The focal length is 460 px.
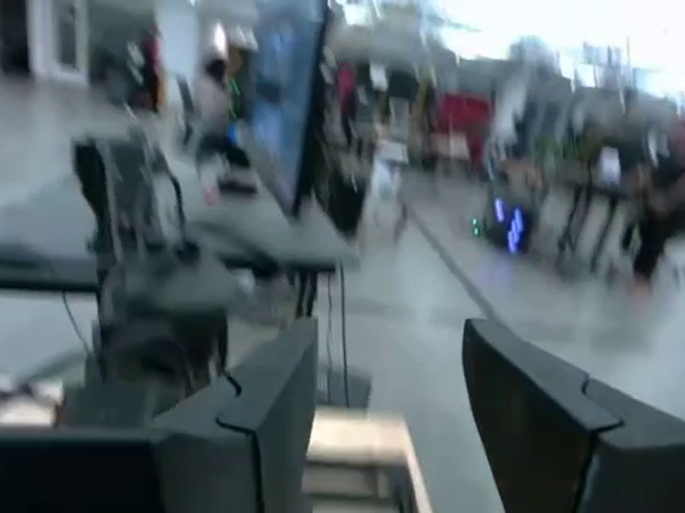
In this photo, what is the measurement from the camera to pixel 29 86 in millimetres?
5434

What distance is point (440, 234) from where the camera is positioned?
4.928 m

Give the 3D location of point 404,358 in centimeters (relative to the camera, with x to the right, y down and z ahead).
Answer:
(35.5, 58.3, 265.9)

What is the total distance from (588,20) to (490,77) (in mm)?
1049

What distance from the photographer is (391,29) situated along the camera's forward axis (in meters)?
4.695

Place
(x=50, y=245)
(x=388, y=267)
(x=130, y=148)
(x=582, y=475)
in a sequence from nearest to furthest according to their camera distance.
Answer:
(x=582, y=475) < (x=130, y=148) < (x=50, y=245) < (x=388, y=267)

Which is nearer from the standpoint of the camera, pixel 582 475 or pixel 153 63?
pixel 582 475

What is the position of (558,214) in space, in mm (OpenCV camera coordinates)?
(2276, -444, 4864)

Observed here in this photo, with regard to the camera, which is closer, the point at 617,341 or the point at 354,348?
the point at 354,348

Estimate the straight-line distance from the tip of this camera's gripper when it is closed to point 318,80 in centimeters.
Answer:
67.7

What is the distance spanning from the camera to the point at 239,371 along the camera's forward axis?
0.076m

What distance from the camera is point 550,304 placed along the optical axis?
12.159 feet

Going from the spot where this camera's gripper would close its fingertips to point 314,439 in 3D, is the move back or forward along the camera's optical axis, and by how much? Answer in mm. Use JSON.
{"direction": "forward", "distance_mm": 566}

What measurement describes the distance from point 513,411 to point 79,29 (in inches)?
249.47

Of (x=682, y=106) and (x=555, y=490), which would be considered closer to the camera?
(x=555, y=490)

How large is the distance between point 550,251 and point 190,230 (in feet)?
15.264

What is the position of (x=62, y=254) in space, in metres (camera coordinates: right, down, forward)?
(-0.565, -0.004, 0.940)

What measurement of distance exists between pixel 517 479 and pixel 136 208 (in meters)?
0.418

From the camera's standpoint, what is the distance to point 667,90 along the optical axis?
4.624m

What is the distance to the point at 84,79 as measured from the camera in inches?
208.52

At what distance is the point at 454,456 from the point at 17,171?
156.93 inches

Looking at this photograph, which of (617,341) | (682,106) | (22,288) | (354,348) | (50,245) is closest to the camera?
(22,288)

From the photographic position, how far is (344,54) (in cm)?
479.8

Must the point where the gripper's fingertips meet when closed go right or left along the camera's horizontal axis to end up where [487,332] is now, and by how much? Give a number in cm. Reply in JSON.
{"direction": "right", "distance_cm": 1.8}

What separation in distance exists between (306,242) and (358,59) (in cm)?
423.2

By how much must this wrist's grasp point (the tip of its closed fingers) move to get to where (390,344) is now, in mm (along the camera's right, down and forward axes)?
(275, 506, 2677)

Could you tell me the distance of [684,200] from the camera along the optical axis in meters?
4.160
